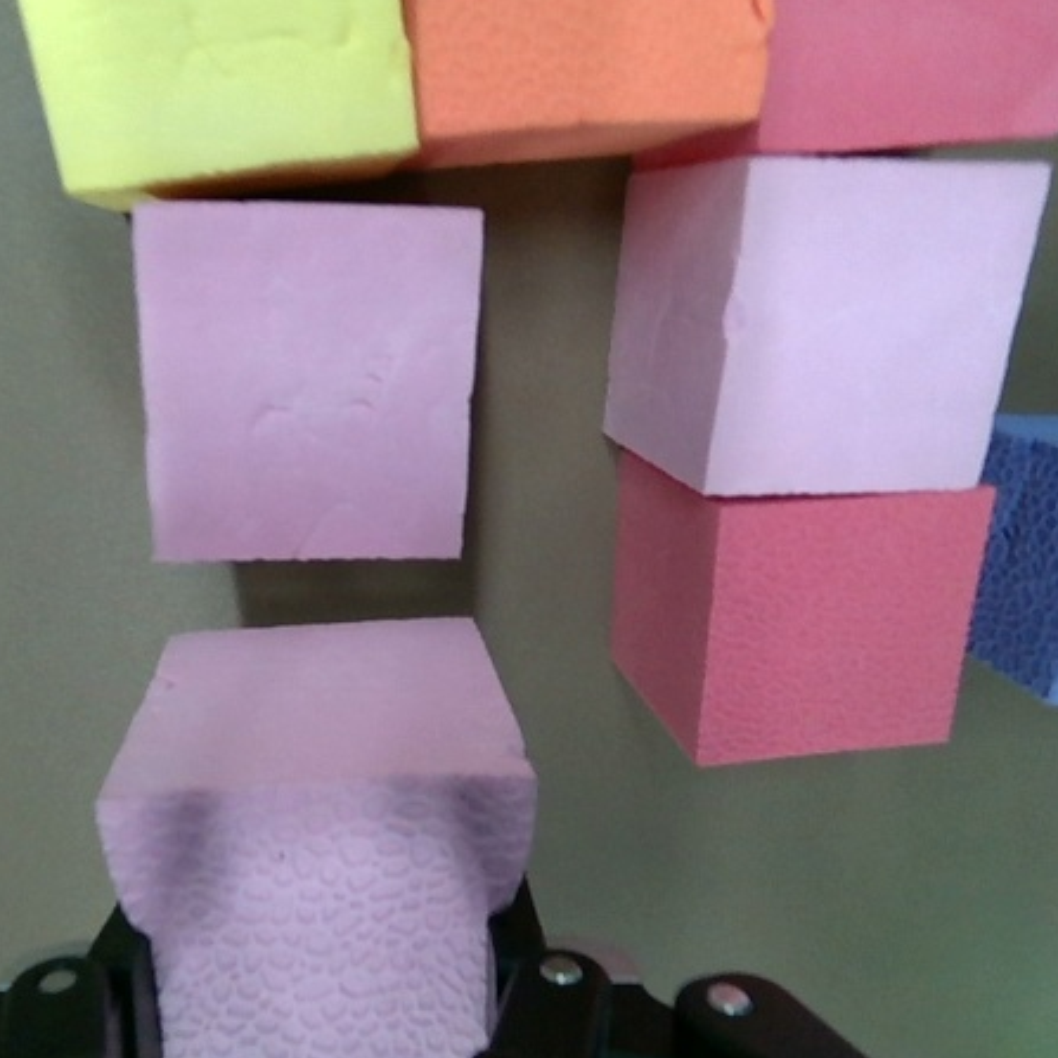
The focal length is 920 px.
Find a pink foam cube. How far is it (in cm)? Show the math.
Position in the image: (306, 327)
Edges: (307, 204), (307, 557)
Size in pixels = 557 − 204 = 353 px
Real size ≈ 6.2 cm
Distance = focal length × real size ÷ size in pixels = 920 × 6.2 ÷ 353 = 16.2 cm
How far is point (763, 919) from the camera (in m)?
0.294
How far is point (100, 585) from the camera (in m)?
0.232
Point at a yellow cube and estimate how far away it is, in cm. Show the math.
Position in the image: (185, 86)
Edges: (41, 94), (413, 94)
Size in pixels = 413 − 41 = 372 px
Real size ≈ 5.8 cm
Distance = focal length × real size ÷ size in pixels = 920 × 5.8 ÷ 372 = 14.3 cm
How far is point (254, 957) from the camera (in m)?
0.126
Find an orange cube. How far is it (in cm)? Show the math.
Position in the image: (533, 67)
Edges: (415, 73), (763, 73)
Size in pixels = 763 − 415 = 348 px
Real size ≈ 5.8 cm
Distance = focal length × real size ÷ size in pixels = 920 × 5.8 ÷ 348 = 15.3 cm
